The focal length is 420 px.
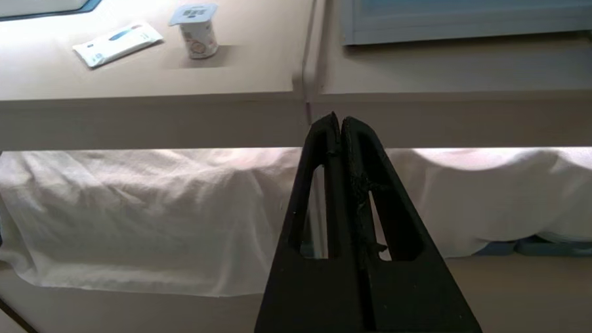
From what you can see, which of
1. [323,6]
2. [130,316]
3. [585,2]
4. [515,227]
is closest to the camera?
[585,2]

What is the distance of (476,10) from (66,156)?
898 millimetres

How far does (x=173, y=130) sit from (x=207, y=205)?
30.1cm

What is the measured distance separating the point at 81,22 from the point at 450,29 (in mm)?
652

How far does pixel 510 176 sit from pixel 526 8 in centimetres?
32.8

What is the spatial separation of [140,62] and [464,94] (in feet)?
1.549

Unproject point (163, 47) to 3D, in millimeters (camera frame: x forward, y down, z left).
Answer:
(680, -191, 214)

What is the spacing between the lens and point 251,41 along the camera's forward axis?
66.4 cm

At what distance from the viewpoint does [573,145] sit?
56.9cm

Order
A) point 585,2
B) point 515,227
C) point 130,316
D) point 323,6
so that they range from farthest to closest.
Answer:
point 130,316 → point 515,227 → point 323,6 → point 585,2

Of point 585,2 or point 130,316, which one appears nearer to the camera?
point 585,2

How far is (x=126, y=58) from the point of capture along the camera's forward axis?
66.6cm

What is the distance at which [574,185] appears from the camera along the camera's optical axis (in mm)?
752

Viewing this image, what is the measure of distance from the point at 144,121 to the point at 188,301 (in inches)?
21.28

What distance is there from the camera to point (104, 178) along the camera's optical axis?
0.948m

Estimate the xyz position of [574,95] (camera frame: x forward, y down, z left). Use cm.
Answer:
(50.8, -8.7, -34.1)

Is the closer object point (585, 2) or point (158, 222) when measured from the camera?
point (585, 2)

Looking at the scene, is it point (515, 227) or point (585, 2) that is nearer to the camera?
point (585, 2)

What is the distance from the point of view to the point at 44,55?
70.3 cm

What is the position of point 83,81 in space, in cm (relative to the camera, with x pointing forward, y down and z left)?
(62.7, -12.6, 31.5)

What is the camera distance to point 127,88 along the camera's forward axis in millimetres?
599

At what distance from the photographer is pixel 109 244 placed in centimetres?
97.8

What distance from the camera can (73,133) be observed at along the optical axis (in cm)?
64.4
